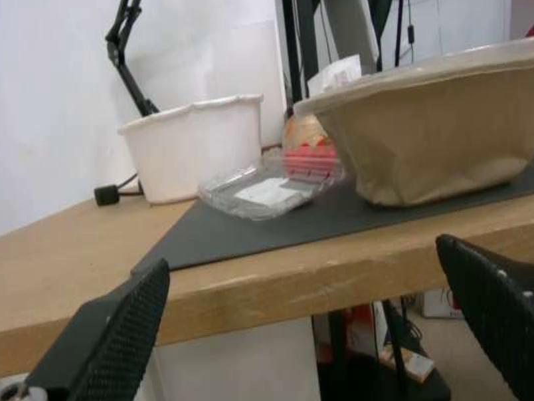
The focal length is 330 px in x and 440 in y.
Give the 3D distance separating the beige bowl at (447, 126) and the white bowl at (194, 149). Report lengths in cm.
Approximately 32.5 centimetres
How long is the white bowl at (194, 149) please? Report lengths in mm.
Approximately 189 millimetres
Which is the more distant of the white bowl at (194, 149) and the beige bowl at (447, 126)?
The white bowl
